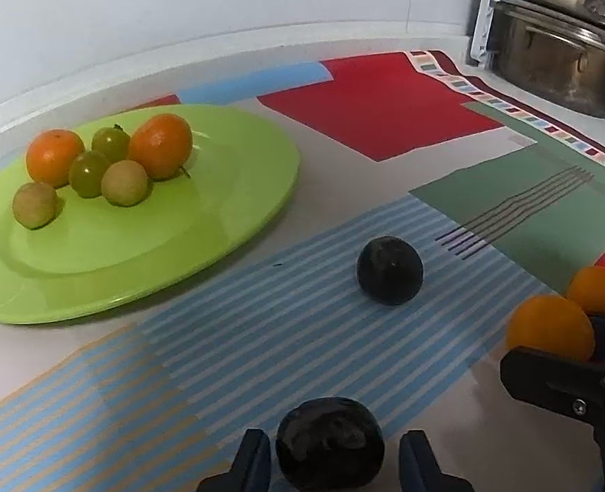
Query: Which one is less deep in the scene, the green plate at (171, 275) or the patterned mat at (57, 475)? Reply in plain English.
Result: Out of the green plate at (171, 275) and the patterned mat at (57, 475), closest to the camera is the patterned mat.
Query: Ranking the point at (421, 159) and the point at (31, 318) by distance from the camera, which comes out farther? Reply in plain English.
Result: Of the pair the point at (421, 159) and the point at (31, 318), the one farther out is the point at (421, 159).
Query: Tell me the distance between the green plate at (171, 275) and the patterned mat at (57, 475). [cm] Reply in plain English.
Result: Going straight from the green plate at (171, 275) to the patterned mat at (57, 475) covers 8.6cm.
Query: Tell me the distance from the viewpoint to the point at (434, 251). [cm] Reply in plain English.
Result: From the lens, the point at (434, 251) is about 20.3cm away.
Query: Please tell me the depth of the point at (363, 209) as seen from the camera. [cm] Reply in plain English.
Result: The camera sees the point at (363, 209) at a depth of 23.0cm.
Query: What depth would a depth sensor at the camera report for the point at (190, 356) in cm? Reply in plain English.
Result: The range from the camera to the point at (190, 356) is 15.1cm.
